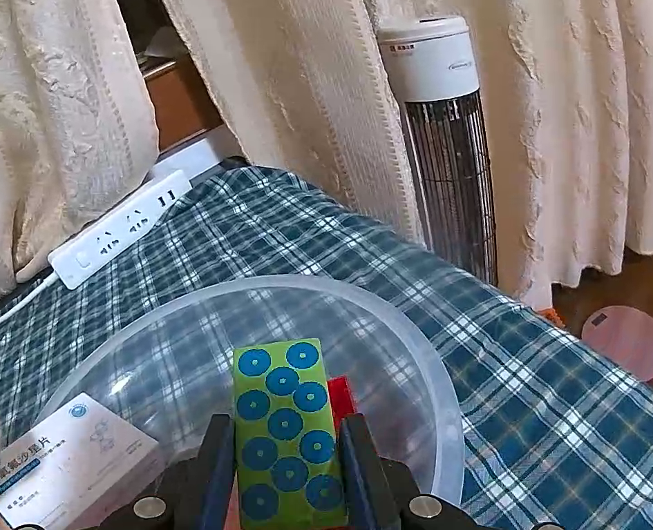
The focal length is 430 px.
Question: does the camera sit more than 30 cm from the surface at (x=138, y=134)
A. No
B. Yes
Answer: B. Yes

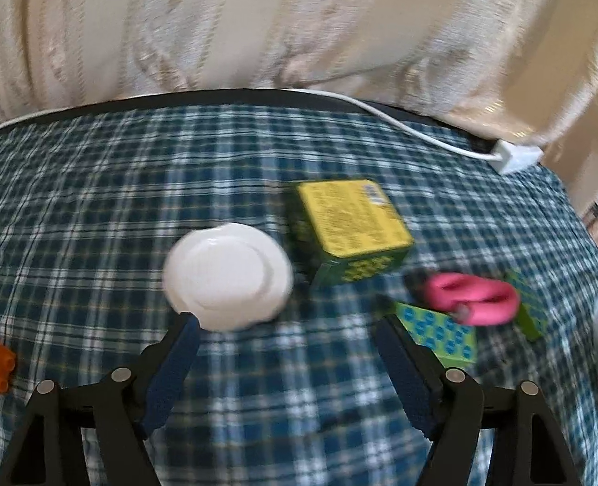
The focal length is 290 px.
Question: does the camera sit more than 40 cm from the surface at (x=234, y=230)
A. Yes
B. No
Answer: B. No

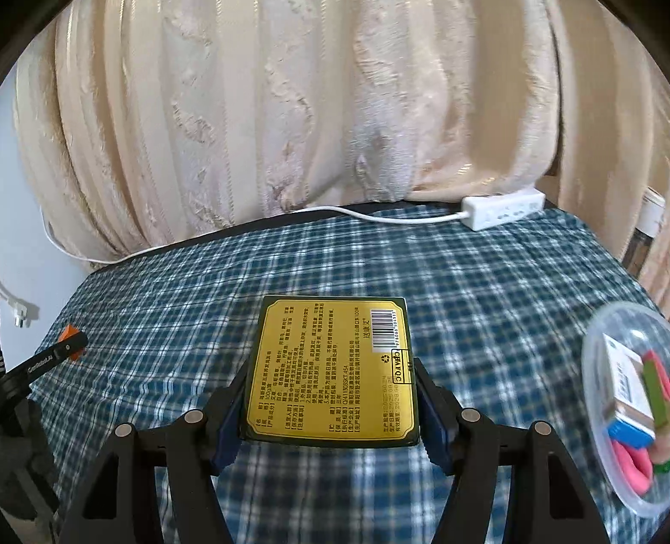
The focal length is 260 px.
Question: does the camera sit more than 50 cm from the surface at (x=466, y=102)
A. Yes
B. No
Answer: B. No

